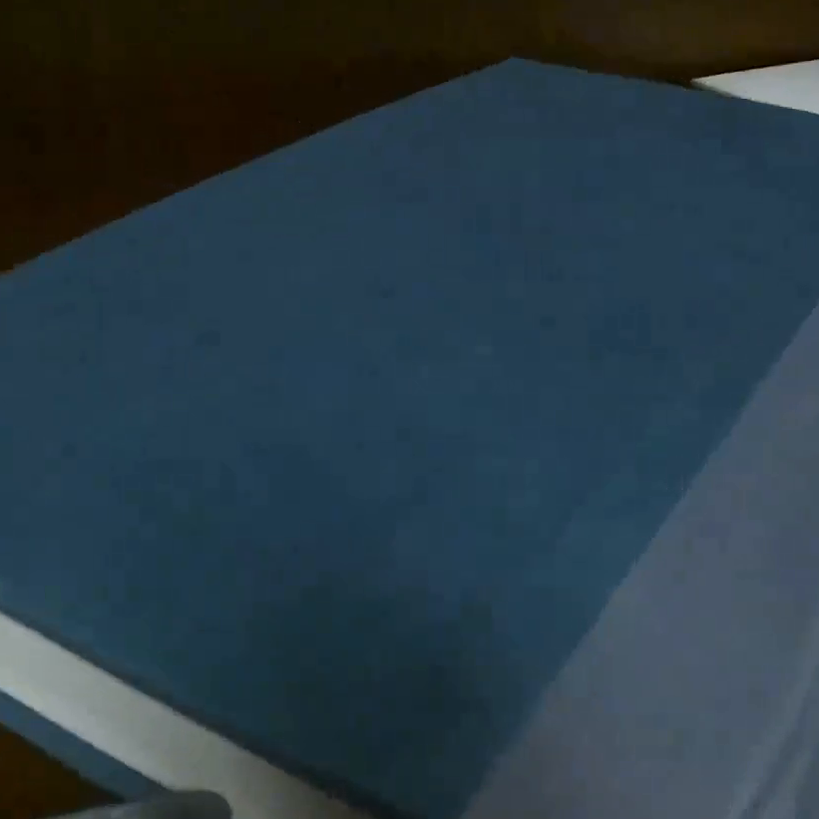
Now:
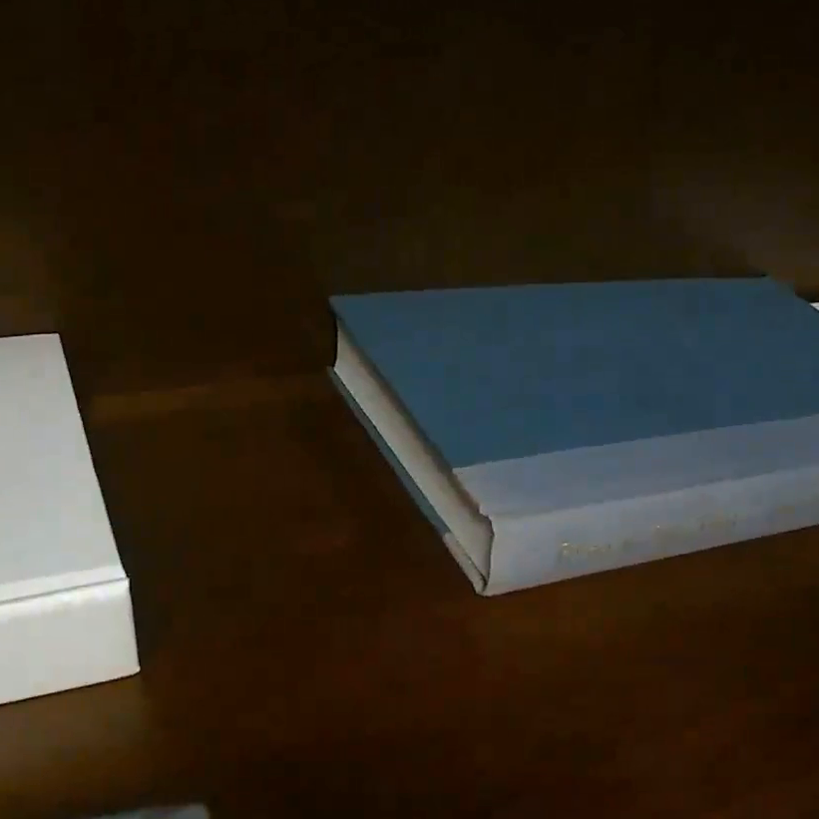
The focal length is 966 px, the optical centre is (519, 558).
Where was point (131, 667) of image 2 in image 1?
out of view
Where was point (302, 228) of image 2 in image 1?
out of view
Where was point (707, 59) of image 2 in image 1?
out of view
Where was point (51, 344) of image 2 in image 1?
out of view
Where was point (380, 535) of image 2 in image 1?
out of view
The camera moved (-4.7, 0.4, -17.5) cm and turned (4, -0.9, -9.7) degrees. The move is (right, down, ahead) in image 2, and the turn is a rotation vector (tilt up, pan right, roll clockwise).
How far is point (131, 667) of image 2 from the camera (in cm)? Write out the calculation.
Match in image 1: out of view, so can't triangulate
Depth by eye ≈ 26.2 cm
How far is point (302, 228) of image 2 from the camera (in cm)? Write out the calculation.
Match in image 1: out of view, so can't triangulate
Depth by eye ≈ 37.5 cm
